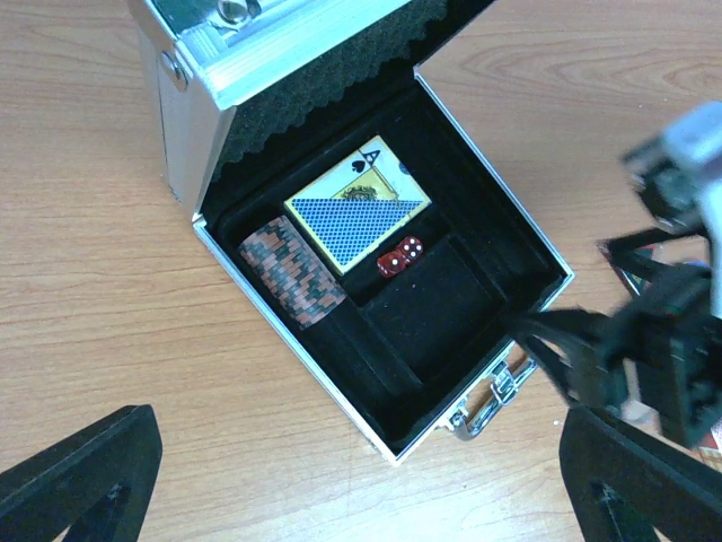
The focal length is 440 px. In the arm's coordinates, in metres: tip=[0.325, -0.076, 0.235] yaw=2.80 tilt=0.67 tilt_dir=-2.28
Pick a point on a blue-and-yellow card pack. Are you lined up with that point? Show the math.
Blue-and-yellow card pack: at (355, 217)
Going straight down, the gripper lands at: (270, 381)
Gap right in the picture ≈ 0.053 m
Gap up in the picture ≈ 0.113 m
Picture right, in the arm's axes = (cos(yaw), sin(yaw)) = (cos(2.80), sin(2.80)) = (-0.942, 0.335)
Picture up, in the arm's axes = (-sin(yaw), cos(yaw)) = (-0.335, -0.942)
Move = gap right × picture right + gap up × picture up = 0.053 × (-0.942, 0.335) + 0.113 × (-0.335, -0.942) = (-0.088, -0.089) m
Target = tip + move = (0.325, -0.076) + (-0.088, -0.089) = (0.237, -0.165) m
Distance to move = √((-0.088)² + (-0.089)²) = 0.125 m
Lined up (within 0.02 m)? 0.125 ≥ 0.02, so no
